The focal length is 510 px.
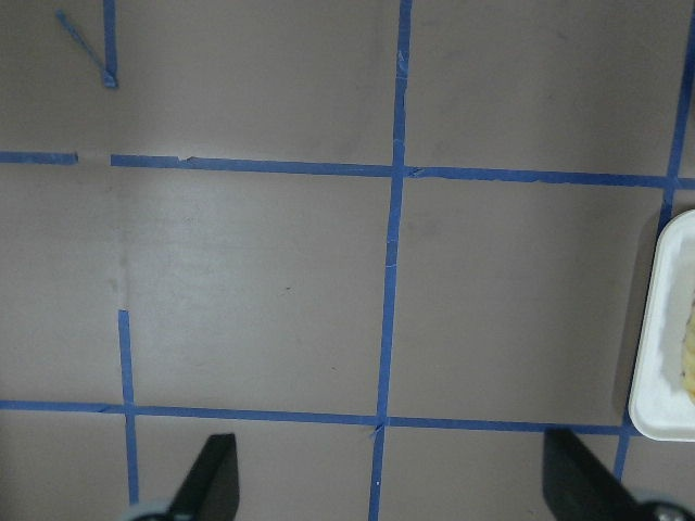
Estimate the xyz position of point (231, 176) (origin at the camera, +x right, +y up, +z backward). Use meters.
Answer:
(-0.103, 0.074, -0.441)

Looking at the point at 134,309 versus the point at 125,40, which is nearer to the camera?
the point at 125,40

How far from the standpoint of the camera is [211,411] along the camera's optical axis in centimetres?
49.0

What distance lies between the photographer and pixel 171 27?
0.415 metres

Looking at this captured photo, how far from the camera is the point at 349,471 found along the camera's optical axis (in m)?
0.502

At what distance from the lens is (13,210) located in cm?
44.9

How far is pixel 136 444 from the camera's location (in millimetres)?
499

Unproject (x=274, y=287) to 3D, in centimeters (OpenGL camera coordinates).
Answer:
(-6.9, -2.4, -46.3)

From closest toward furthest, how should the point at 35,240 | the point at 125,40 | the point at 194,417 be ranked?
the point at 125,40 → the point at 35,240 → the point at 194,417

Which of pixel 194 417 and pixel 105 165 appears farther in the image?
pixel 194 417

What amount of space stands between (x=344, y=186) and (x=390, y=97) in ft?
0.275

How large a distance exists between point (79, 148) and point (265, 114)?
0.164 metres

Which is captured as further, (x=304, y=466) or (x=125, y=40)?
(x=304, y=466)

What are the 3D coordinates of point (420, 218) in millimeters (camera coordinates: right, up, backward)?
(63, 37, -448)

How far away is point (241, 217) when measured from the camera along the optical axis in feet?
1.473

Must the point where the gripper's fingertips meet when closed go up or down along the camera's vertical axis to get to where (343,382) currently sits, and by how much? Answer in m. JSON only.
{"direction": "down", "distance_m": 0.059}

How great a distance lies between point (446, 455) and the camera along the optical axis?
497mm

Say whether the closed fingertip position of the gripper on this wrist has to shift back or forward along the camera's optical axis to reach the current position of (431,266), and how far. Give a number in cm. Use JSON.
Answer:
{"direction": "forward", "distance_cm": 29.7}

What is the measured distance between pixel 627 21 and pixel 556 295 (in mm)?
237

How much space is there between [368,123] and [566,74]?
0.555 ft

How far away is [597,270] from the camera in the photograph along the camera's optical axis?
45.6 centimetres

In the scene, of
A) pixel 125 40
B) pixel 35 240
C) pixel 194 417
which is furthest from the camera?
pixel 194 417

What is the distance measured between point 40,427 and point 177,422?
0.137 m

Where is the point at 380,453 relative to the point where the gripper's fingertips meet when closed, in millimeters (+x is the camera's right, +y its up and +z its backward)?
(19, -132, -337)

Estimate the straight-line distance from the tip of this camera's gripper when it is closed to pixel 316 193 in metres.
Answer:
0.309

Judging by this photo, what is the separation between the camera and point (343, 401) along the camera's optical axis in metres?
0.486

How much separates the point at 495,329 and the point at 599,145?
18.4cm
